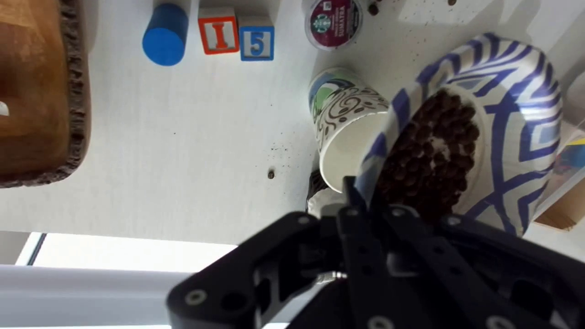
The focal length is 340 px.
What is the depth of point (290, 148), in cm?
40.4
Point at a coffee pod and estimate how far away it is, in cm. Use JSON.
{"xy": [334, 23], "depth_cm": 27.4}
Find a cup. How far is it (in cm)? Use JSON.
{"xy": [352, 114], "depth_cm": 26.5}
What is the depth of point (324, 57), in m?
0.337
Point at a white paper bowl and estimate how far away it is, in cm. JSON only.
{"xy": [516, 137], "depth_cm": 19.2}
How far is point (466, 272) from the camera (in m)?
0.088
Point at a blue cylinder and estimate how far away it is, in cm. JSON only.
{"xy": [165, 34], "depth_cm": 24.4}
